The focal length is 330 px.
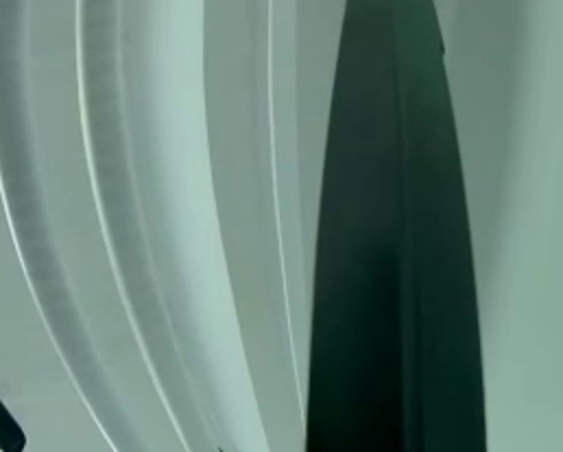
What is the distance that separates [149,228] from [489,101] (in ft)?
2.563

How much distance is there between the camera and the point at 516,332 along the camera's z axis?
47.9 cm

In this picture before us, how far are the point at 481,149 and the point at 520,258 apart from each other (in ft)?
0.680

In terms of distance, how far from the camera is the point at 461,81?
53.9 cm

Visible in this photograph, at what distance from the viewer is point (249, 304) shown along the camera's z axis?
78.5 centimetres

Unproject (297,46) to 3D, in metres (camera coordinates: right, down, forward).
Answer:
(0.020, -0.379, 0.692)

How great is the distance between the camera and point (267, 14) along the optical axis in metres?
0.681

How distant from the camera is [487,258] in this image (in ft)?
1.722

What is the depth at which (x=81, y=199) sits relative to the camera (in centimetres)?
78.5

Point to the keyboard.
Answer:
[387, 289]

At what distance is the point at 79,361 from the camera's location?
771 millimetres

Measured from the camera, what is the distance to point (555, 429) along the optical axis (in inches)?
15.64

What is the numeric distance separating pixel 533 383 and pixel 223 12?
947 mm

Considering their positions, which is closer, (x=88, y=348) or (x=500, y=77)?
(x=500, y=77)

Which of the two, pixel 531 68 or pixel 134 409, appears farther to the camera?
pixel 134 409

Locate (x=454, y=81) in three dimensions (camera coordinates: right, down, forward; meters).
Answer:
(0.301, -0.282, 0.550)

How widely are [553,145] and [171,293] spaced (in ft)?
2.927

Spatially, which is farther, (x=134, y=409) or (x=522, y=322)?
(x=134, y=409)
